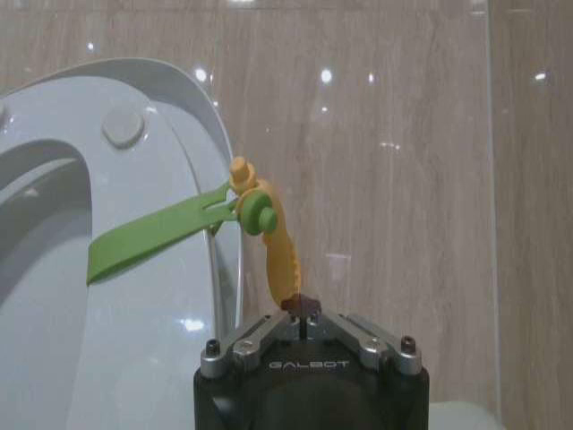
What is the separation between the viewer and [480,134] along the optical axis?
0.52 meters

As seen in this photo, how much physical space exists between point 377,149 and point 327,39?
199 mm

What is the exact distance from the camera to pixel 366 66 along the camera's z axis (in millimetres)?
559

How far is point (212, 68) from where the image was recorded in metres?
0.58

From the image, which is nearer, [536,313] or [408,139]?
[536,313]

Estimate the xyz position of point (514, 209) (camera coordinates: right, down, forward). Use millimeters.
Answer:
(375, -15, 475)

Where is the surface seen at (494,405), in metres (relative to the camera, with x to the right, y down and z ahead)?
(0.328, 0.221, 0.455)

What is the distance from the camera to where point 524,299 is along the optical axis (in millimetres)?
438

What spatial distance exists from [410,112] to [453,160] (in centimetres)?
10.0

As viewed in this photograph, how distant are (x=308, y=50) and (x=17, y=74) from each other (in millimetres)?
630

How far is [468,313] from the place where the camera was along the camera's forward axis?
47.5 centimetres

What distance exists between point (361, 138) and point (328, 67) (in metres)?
0.13

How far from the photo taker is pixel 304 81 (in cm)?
56.5

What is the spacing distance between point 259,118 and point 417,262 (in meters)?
0.35

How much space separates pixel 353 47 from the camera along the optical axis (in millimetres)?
568

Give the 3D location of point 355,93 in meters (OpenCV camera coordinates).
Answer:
(0.128, -0.182, 0.551)

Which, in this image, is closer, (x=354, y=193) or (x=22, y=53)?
(x=354, y=193)

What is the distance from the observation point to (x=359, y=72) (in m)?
0.56

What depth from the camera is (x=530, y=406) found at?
0.40 m

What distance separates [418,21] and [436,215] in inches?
11.50

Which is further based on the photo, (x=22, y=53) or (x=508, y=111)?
(x=22, y=53)
